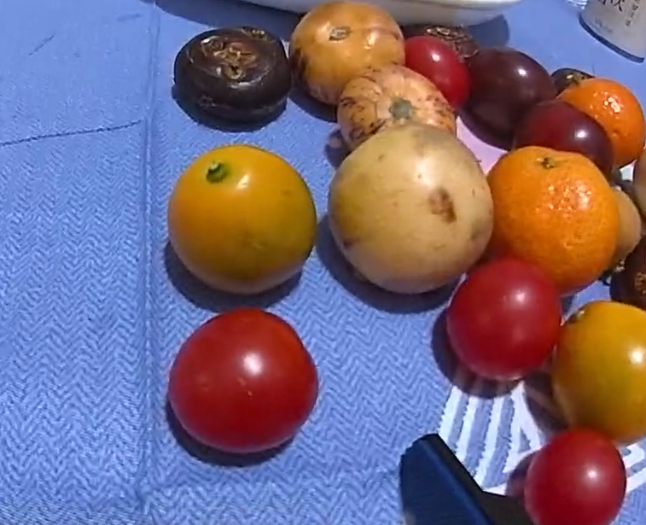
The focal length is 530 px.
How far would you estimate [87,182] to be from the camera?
0.507 feet

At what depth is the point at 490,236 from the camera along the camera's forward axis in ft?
0.46

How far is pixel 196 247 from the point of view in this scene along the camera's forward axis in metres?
0.12

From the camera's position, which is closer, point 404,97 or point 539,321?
point 539,321

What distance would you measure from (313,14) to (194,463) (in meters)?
0.16

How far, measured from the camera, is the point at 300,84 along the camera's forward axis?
0.21 meters

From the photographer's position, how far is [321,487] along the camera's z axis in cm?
11.0

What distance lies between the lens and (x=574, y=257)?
0.14 metres

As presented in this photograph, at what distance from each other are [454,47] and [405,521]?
0.19 m

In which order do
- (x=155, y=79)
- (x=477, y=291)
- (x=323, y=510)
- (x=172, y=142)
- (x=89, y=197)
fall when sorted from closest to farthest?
(x=323, y=510) < (x=477, y=291) < (x=89, y=197) < (x=172, y=142) < (x=155, y=79)

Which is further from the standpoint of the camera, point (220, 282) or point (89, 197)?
point (89, 197)

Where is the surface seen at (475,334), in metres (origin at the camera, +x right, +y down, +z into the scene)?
(0.038, 0.017, 0.126)

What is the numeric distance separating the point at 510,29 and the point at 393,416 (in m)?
0.29

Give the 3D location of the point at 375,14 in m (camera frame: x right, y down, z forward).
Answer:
(0.025, -0.095, 0.188)

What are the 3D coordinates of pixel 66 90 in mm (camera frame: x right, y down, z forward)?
(-99, -71, 185)

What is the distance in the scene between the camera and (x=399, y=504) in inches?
4.42

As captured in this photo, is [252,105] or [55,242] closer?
[55,242]

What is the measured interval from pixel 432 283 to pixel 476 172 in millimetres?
32

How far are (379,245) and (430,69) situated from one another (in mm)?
102

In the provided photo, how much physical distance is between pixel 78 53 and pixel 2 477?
18.6cm

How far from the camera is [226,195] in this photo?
11.6 centimetres

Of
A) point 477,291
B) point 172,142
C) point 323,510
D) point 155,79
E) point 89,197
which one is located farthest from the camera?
point 155,79

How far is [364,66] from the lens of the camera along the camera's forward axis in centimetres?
18.0
